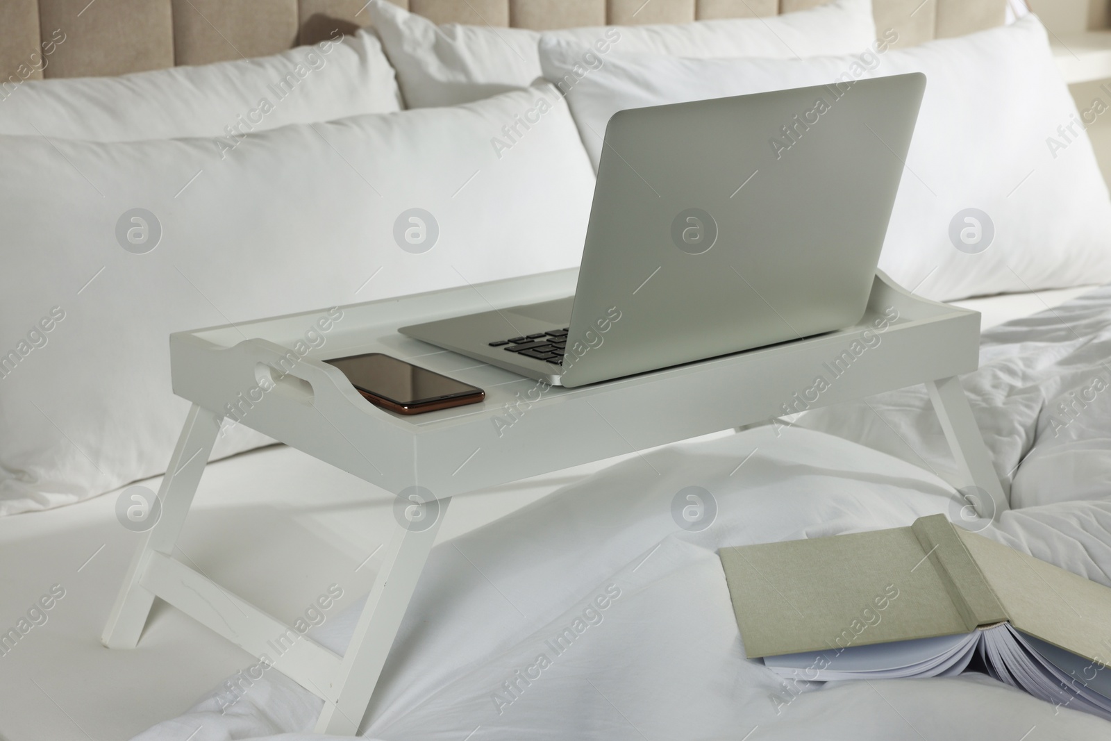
The silver laptop at 716,233: how long?

Around 35.4 cm long.

